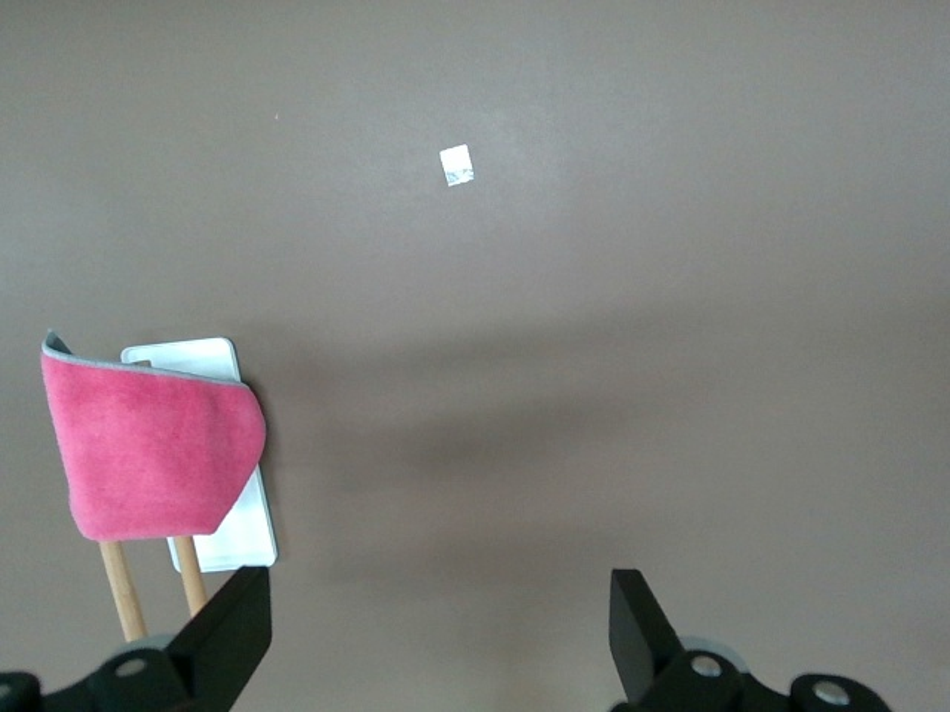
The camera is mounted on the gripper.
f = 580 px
Tell the distance of the fingers tips to the pink fabric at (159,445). (Unit: millimetres) Tell me briefly.
Answer:
Around 370 mm, I'd say.
